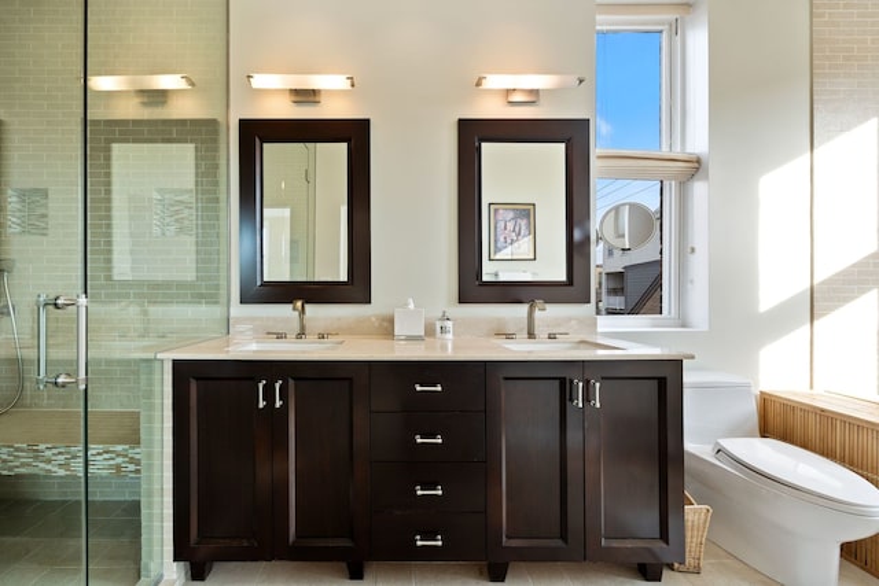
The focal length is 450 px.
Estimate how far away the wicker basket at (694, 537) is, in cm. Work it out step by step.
Edge pixels: (688, 493), (675, 571)
Physical size ~ 30.9 cm
Apparent size = sqrt((688 - 675)**2 + (571 - 493)**2) = 79 px
Depth = focal length * physical size / apparent size = 450 * 30.9 / 79 = 176.0 cm
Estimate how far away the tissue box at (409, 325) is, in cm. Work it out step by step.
Edge pixels: (409, 307), (409, 340)
Physical size ~ 14.7 cm
Apparent size = 340 - 307 = 33 px
Depth = focal length * physical size / apparent size = 450 * 14.7 / 33 = 200.5 cm
